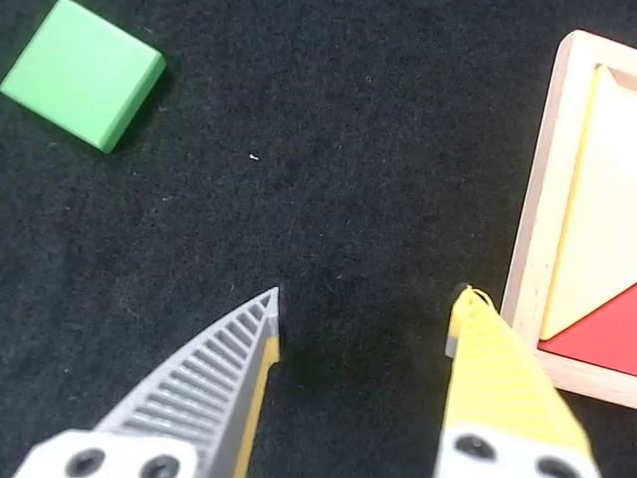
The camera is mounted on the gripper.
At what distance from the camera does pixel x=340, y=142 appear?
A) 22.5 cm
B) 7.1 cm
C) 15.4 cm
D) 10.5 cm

C

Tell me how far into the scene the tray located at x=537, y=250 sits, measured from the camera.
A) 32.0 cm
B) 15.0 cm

B

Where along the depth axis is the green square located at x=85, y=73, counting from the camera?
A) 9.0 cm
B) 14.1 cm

B

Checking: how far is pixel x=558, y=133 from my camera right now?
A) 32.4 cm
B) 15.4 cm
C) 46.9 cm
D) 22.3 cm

B

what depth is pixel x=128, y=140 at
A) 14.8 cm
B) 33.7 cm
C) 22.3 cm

A

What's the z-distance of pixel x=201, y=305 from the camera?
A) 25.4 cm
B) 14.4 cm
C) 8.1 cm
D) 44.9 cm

B

